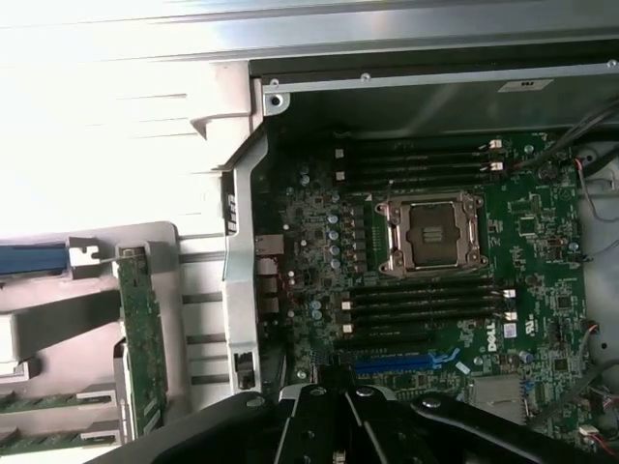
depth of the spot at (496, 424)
The camera is 8.7 cm from the spot at (496, 424).
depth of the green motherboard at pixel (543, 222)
The camera is 35.8 cm from the green motherboard at pixel (543, 222).
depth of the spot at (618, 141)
The camera is 37.9 cm from the spot at (618, 141).
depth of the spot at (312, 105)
The camera is 26.5 cm from the spot at (312, 105).
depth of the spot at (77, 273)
The camera is 33.4 cm from the spot at (77, 273).
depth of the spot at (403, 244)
The camera is 35.0 cm from the spot at (403, 244).
